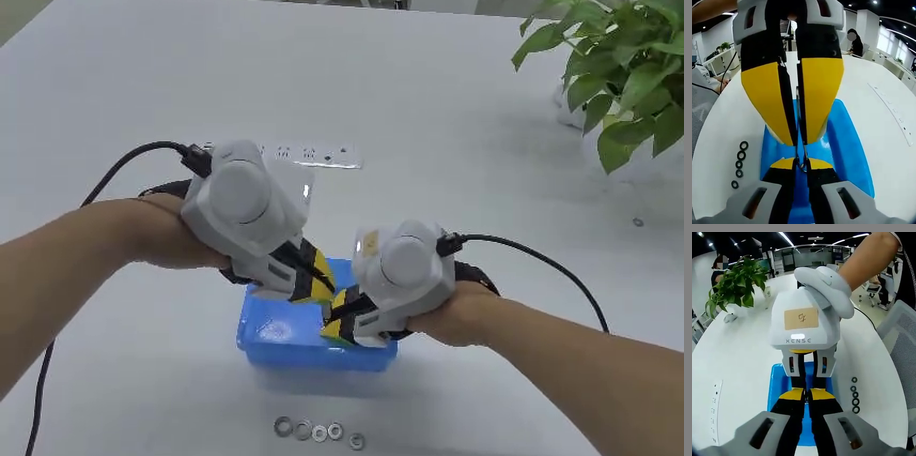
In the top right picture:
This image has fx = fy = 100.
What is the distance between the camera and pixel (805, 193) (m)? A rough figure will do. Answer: Seen from the camera, pixel (805, 193) lies at a depth of 0.10 m.
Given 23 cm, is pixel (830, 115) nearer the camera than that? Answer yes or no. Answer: yes
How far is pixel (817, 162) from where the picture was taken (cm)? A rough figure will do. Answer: The distance from the camera to pixel (817, 162) is 9 cm.
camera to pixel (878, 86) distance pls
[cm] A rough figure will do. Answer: The depth of pixel (878, 86) is 33 cm.
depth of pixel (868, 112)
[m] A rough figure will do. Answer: The estimated depth of pixel (868, 112) from the camera is 0.22 m.
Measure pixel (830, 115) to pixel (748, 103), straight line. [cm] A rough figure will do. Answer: The real-world distance between pixel (830, 115) and pixel (748, 103) is approximately 20 cm.
